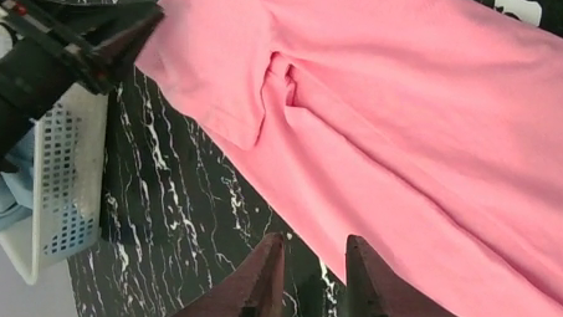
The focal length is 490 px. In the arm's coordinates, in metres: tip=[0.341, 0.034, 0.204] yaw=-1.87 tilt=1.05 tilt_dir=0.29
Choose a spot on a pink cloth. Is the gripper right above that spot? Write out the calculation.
Pink cloth: pixel (528, 180)
Going straight down, the gripper lands at: (539, 197)
Error right in the picture ~ -0.006 m
Error up in the picture ~ 0.010 m
Picture right, in the arm's axes = (cos(yaw), sin(yaw)) = (cos(-1.87), sin(-1.87)) = (-0.295, -0.956)
Picture up, in the arm's axes = (-sin(yaw), cos(yaw)) = (0.956, -0.295)
Move = error right * picture right + error up * picture up = -0.006 * (-0.295, -0.956) + 0.010 * (0.956, -0.295) = (0.011, 0.003) m
Target = tip + move = (0.341, 0.034) + (0.011, 0.003) = (0.352, 0.037) m
Distance to move = sqrt(0.011**2 + 0.003**2) = 0.011 m
Lined up (within 0.02 m)? 0.011 < 0.02, so yes
